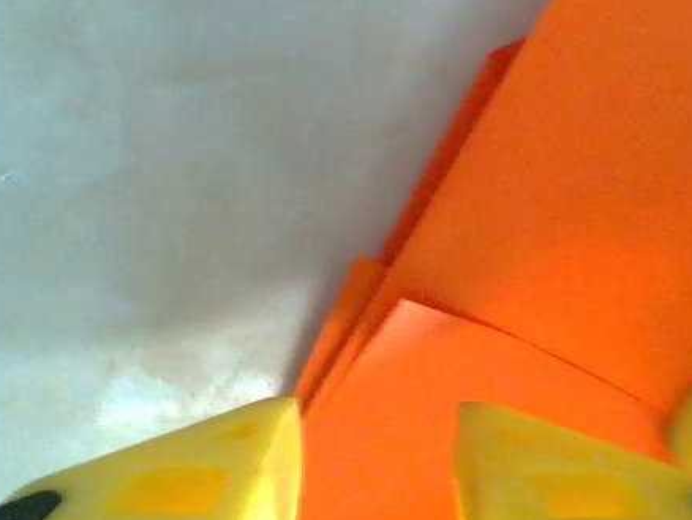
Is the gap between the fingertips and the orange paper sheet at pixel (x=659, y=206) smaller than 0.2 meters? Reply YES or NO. YES
